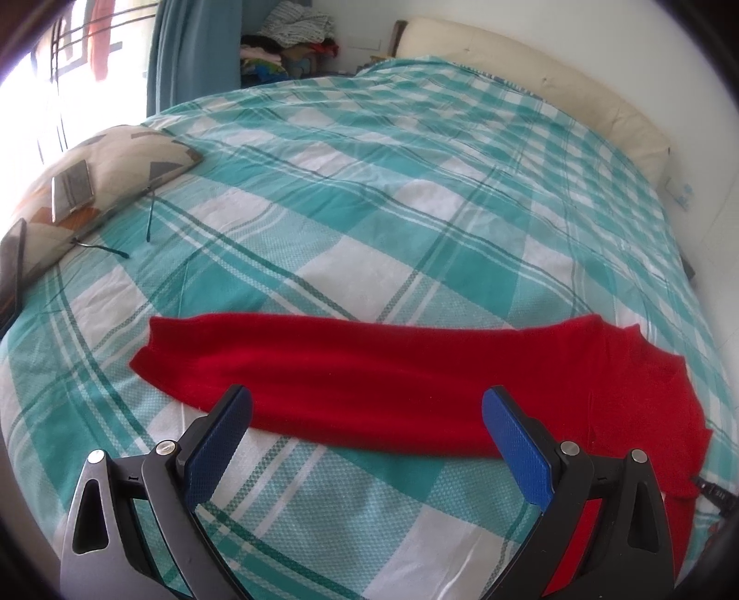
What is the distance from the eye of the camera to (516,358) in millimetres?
213

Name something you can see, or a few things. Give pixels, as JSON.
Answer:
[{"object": "patterned pillow", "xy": [116, 157]}]

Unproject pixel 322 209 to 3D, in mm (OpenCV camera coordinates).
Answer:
(-47, -105, 294)

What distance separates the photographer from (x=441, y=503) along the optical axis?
0.460 feet

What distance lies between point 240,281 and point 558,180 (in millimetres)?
856

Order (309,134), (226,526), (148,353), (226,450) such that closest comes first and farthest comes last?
(226,450) < (226,526) < (148,353) < (309,134)

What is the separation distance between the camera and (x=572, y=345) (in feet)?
0.732

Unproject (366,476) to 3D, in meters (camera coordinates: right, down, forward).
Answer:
(0.001, 0.100, 0.147)

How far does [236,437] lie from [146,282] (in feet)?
0.666

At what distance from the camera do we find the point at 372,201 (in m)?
0.315

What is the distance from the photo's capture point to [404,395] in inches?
7.17

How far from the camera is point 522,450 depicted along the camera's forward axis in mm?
72

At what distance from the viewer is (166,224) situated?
25.5cm

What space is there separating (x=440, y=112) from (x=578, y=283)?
0.780 meters

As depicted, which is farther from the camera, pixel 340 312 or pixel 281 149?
pixel 281 149

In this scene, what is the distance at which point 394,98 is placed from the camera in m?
0.833

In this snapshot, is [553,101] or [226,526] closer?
[226,526]

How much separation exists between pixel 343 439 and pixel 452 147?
60.1 cm
